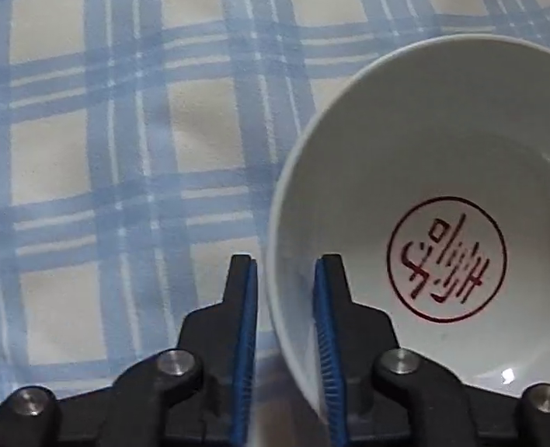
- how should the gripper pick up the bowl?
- pinch the rim gently and keep it level
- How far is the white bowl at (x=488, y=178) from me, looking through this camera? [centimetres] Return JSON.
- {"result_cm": 14.4}
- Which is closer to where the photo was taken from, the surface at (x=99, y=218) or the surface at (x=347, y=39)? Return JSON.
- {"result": "surface at (x=99, y=218)"}
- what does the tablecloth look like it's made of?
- it looks like woven fabric, maybe cotton.
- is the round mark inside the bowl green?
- no, it's dark red
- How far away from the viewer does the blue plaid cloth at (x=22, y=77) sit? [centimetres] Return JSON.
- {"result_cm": 14.7}
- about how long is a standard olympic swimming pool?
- 50 metres
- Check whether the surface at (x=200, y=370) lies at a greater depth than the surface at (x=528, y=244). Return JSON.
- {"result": false}
